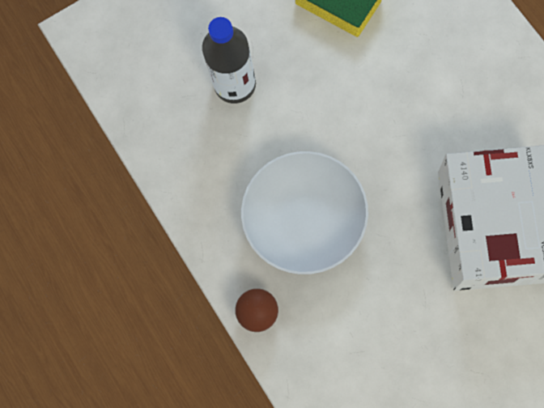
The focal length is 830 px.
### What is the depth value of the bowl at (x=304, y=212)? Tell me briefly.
Approximately 45.0 inches.

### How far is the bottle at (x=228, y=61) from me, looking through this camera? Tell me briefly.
That's 42.2 inches.

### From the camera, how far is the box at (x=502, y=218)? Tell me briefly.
Depth: 41.1 inches.

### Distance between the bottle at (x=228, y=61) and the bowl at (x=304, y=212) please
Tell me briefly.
About 9.1 inches.

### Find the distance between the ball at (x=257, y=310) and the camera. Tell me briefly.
41.7 inches, roughly.

